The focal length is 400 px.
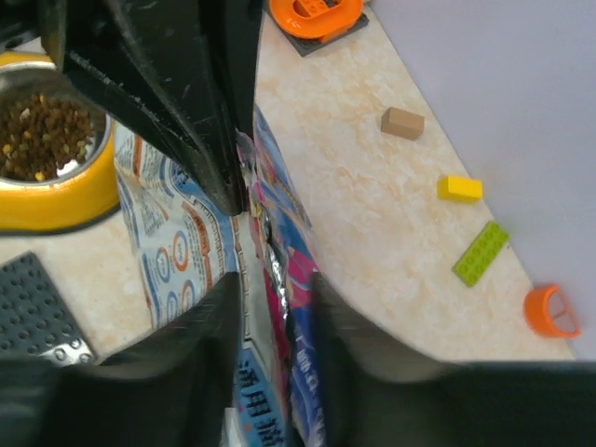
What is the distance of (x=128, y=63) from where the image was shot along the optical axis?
12.8cm

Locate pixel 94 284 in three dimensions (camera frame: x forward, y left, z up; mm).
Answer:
(400, 207, -62)

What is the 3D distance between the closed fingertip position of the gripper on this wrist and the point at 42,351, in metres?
0.33

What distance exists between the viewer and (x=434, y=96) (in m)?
0.57

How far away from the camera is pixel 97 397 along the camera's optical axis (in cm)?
3.7

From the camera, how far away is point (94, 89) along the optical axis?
13.8cm

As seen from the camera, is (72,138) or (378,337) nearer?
(378,337)

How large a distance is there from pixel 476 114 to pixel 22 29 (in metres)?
0.52

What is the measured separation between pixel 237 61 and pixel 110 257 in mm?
352

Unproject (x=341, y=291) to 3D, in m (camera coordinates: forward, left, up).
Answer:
(0.465, -0.050, -0.079)

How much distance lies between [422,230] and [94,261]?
386 mm

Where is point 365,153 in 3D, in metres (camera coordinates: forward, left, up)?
(0.531, -0.088, 0.092)

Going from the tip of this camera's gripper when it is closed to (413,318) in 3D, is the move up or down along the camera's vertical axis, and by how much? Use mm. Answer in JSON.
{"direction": "down", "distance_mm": 91}

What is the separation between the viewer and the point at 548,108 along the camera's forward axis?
1.456ft

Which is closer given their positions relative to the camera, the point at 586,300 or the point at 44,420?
the point at 44,420

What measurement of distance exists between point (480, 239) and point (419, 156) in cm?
13.4

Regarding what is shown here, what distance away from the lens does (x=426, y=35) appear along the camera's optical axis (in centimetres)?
54.7

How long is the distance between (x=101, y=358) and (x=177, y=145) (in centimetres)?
32.0

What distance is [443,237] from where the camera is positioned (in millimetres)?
523

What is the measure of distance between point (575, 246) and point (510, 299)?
3.88 inches

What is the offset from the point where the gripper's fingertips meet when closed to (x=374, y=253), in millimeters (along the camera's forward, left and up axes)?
(342, -102, -15)

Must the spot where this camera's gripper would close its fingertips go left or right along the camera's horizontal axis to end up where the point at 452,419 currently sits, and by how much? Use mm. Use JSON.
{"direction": "right", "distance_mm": 21}

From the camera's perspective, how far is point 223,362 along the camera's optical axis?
91 millimetres

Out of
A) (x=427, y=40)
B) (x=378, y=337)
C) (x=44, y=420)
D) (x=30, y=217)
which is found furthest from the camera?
(x=427, y=40)

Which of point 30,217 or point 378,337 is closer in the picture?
point 378,337

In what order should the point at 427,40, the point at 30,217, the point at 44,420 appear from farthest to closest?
1. the point at 427,40
2. the point at 30,217
3. the point at 44,420

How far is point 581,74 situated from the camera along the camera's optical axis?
40.5cm
